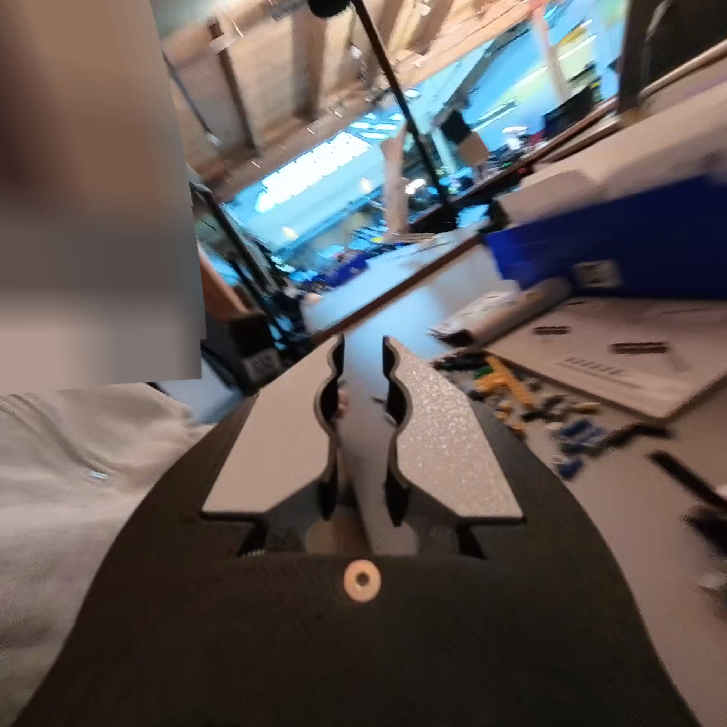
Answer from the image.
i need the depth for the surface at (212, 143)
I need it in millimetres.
The surface at (212, 143) sits about 4830 millimetres away.
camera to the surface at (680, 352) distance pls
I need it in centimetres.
Depth: 21.9 centimetres.
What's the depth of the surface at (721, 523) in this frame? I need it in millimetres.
122 millimetres from the camera.
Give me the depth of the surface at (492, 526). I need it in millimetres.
The surface at (492, 526) sits about 62 millimetres away.
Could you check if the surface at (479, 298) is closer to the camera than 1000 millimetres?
Yep
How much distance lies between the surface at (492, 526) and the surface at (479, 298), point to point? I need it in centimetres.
~53.6 centimetres
